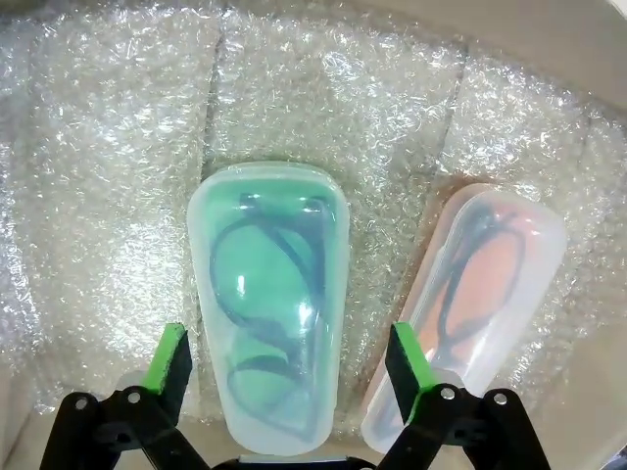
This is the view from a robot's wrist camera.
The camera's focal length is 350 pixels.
The real-world distance between point (447, 366) and point (118, 163) is approximately 0.184 meters.
The z-distance from the camera to point (425, 447) is 0.074 meters.
The image puts point (122, 44) at a depth of 0.114 meters.
The distance between the lens and point (447, 366) is 0.164 meters.
By my estimate, point (61, 121) is 0.125 meters from the camera.
Seen from the camera, point (264, 326) lies at a depth of 0.151 meters.
